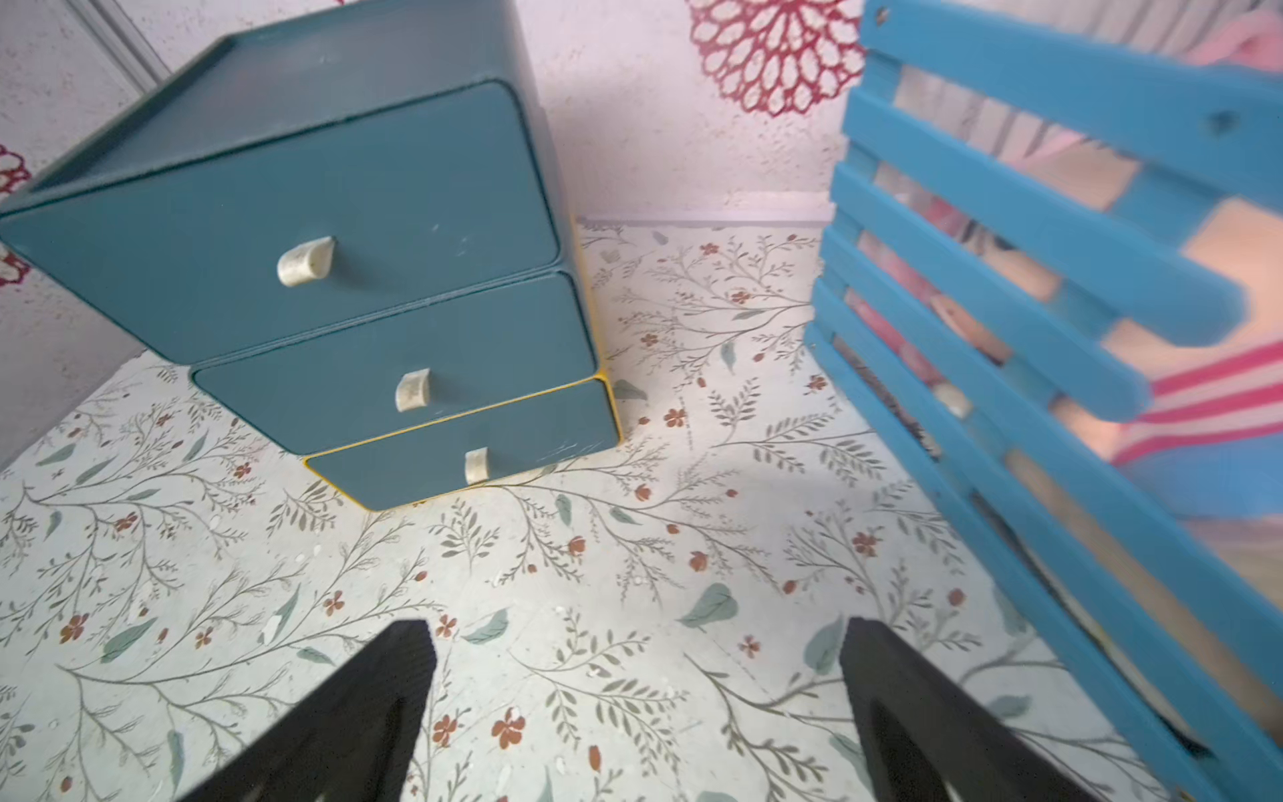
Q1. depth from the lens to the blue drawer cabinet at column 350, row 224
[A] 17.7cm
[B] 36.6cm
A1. A

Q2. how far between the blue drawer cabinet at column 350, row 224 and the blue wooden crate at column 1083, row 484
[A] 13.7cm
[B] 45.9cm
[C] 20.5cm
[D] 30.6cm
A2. D

